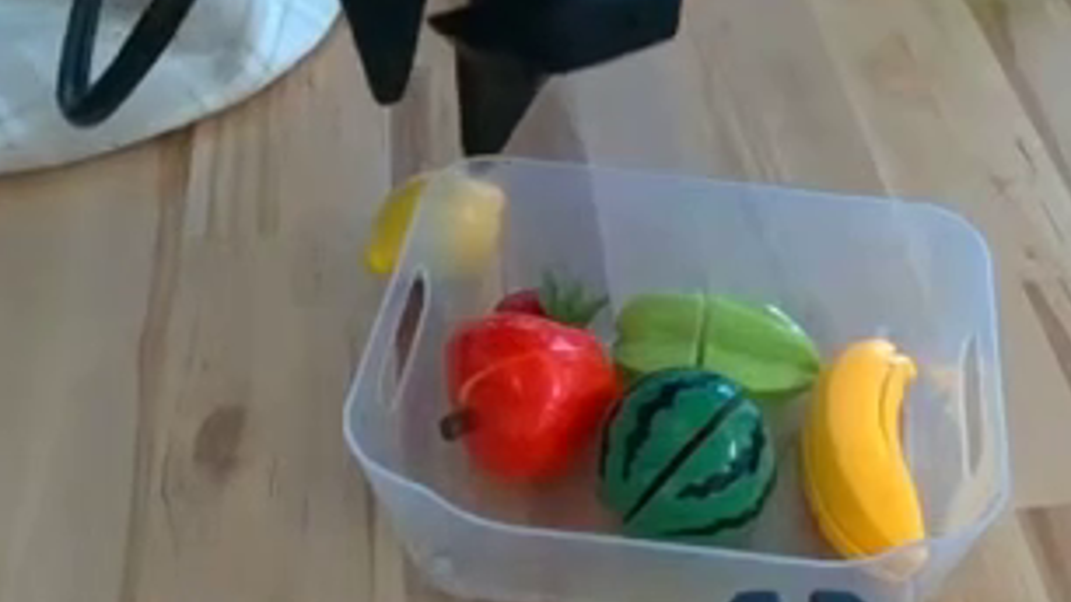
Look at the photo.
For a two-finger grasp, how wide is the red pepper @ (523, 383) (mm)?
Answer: 56 millimeters
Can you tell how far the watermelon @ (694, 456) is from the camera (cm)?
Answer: 37.6 centimeters
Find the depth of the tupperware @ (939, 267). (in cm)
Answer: 42.5 centimeters
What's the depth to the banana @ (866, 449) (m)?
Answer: 0.390 meters
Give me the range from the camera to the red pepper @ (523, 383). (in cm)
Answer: 38.4 centimeters
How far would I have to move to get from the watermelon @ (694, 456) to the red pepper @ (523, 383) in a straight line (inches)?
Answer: 2.5 inches
